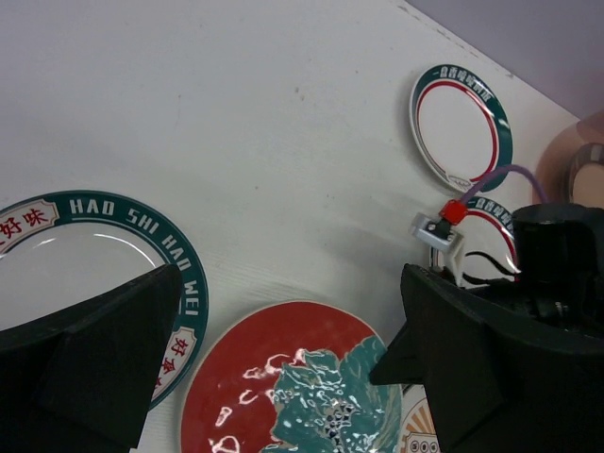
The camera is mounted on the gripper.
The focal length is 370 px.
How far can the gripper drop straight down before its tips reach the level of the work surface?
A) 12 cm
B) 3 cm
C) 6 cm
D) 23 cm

D

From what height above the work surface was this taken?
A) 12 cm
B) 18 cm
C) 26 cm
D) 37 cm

D

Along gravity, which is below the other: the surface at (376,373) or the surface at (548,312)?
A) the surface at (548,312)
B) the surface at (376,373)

B

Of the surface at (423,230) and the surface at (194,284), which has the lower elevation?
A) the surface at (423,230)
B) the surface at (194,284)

B

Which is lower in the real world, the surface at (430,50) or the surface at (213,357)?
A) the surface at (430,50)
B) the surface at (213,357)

A

